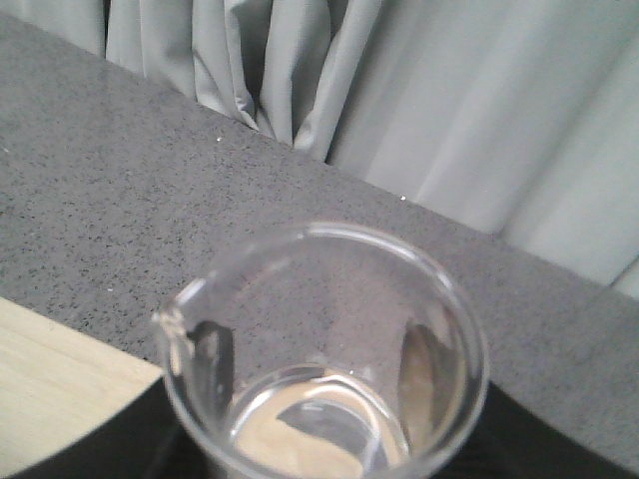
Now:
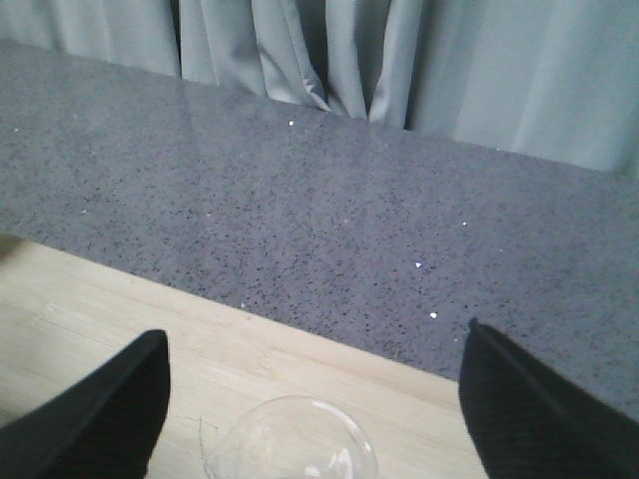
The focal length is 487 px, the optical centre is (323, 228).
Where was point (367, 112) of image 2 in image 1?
[293, 139]
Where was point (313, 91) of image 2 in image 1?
[243, 109]
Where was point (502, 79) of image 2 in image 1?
[417, 137]
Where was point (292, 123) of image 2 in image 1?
[219, 139]
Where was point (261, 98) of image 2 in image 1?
[189, 101]
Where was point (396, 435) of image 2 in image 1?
out of view
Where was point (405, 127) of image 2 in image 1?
[326, 160]
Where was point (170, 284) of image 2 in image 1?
[87, 325]
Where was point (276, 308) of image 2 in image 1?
hidden
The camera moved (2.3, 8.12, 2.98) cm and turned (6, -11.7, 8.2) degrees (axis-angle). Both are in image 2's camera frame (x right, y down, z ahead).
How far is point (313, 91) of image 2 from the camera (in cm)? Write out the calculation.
Same point in image 1: (243, 109)
Lens distortion: small
Without the rotation = (243, 109) rotated by (-6, 11.7, -8.2) degrees = (331, 168)
Parallax in y = 168 − 91 = 77 px
Pixels from centre = 168 − 228 = -60 px
Depth = (focal length × move down − pixels from centre × move ahead) / parallax = (487 × 8.12 − (-60) × 2.98) / 77 = (3954.44 − (-178.8)) / 77 = 4133.24 / 77 = 53.7 cm
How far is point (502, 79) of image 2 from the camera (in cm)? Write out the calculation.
Same point in image 1: (417, 137)
Lens distortion: small
Without the rotation = (417, 137) rotated by (-6, 11.7, -8.2) degrees = (512, 165)
Parallax in y = 165 − 79 = 86 px
Pixels from centre = 165 − 228 = -63 px
Depth = (focal length × move down − pixels from centre × move ahead) / parallax = (487 × 8.12 − (-63) × 2.98) / 86 = (3954.44 − (-187.74)) / 86 = 4142.18 / 86 = 48.2 cm
